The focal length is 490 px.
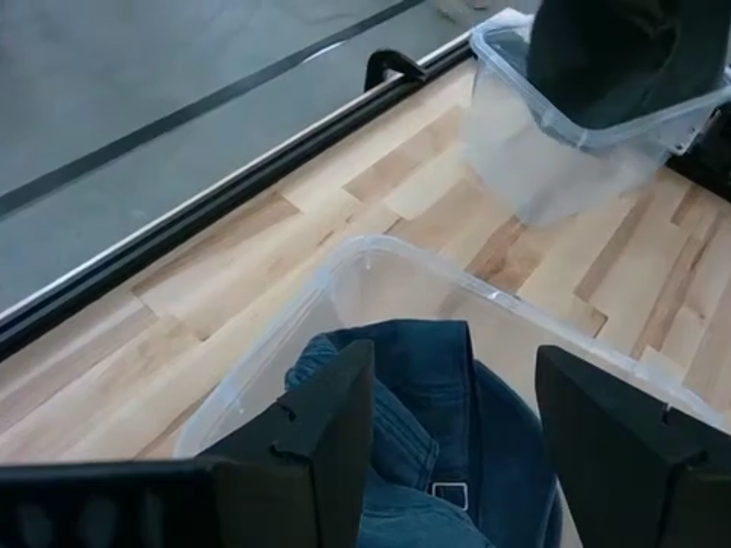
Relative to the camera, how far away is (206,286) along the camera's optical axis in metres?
0.465

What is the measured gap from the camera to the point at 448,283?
0.479 metres

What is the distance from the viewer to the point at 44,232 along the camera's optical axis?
1550 millimetres

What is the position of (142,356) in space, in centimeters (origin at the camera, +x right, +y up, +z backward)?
(-18.1, -6.8, -42.3)

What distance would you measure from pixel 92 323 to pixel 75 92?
6.044ft

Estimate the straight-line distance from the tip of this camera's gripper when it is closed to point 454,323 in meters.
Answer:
0.210

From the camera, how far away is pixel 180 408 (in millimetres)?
399

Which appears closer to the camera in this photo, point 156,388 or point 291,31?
point 156,388

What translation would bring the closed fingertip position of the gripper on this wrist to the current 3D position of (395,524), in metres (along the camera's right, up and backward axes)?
(-0.009, -0.089, -0.105)

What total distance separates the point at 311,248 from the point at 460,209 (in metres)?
0.172

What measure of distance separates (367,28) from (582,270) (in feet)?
7.133

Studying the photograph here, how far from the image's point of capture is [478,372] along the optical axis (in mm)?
317

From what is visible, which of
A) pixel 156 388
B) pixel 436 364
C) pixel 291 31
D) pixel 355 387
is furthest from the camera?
pixel 291 31

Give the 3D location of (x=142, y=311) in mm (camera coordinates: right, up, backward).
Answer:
(-191, -33, -447)

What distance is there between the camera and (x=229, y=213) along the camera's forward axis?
0.516 meters

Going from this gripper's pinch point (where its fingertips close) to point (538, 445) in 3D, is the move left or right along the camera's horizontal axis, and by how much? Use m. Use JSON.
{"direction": "right", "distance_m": 0.095}

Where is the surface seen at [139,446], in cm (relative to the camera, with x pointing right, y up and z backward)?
(-16.6, -12.9, -38.2)

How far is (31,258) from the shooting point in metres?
1.493

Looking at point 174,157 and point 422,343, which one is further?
point 174,157

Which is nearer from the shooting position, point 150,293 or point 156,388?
point 156,388

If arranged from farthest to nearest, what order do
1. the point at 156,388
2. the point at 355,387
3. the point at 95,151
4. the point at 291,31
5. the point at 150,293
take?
the point at 291,31
the point at 95,151
the point at 150,293
the point at 156,388
the point at 355,387

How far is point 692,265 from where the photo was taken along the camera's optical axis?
517mm

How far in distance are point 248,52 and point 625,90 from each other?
199.3 cm

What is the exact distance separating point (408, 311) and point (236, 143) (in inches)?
60.13

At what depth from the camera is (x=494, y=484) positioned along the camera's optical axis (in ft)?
1.028

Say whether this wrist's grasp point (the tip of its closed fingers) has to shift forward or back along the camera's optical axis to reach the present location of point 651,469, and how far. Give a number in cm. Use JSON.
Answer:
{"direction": "back", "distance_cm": 4.7}

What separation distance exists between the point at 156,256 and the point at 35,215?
1.373 metres
